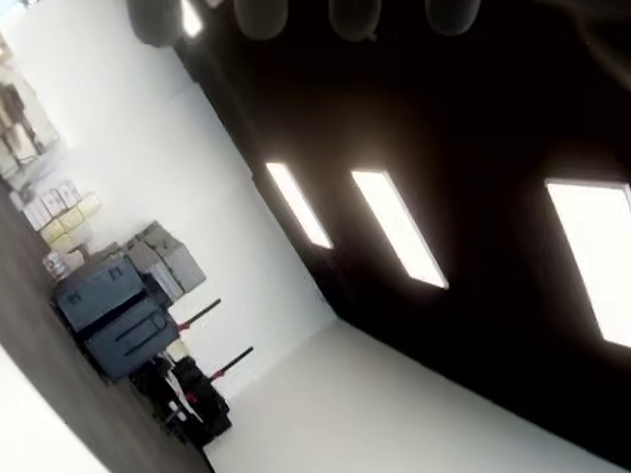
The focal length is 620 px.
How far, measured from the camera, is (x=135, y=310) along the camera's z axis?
14.337 ft

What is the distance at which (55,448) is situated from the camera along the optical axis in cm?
46.7

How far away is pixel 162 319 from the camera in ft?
14.642

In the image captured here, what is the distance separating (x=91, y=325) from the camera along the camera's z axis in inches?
169.00

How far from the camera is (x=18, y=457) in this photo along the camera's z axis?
38.2cm

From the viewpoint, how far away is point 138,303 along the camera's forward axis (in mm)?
4381

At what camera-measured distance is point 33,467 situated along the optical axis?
0.395 meters
